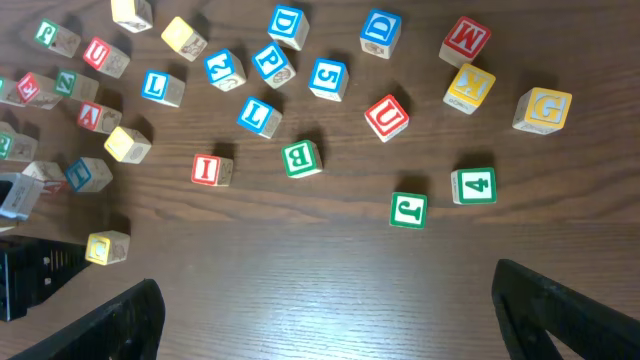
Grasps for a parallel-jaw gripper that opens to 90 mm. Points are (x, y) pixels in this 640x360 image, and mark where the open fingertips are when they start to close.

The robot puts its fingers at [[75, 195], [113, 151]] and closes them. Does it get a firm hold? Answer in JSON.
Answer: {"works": true}

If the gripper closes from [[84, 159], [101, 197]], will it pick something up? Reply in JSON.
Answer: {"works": true}

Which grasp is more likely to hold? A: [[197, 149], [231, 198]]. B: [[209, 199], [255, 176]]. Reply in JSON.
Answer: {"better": "A", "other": "slips"}

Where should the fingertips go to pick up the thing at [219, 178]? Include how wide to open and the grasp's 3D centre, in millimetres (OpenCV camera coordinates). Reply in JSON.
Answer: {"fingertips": [[215, 139], [220, 202]], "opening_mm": 70, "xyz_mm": [-109, -8, 357]}

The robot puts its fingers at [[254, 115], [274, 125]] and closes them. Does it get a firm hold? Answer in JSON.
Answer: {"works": false, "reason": "too_narrow"}

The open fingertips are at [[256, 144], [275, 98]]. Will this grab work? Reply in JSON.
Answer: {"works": true}

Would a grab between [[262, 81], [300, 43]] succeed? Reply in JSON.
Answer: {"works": false, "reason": "blocked"}

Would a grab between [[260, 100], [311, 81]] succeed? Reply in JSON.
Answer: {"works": false, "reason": "slips"}

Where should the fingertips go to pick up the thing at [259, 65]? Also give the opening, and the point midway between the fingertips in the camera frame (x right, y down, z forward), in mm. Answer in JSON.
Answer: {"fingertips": [[253, 77], [304, 61]], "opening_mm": 59, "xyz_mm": [-41, -116, 346]}

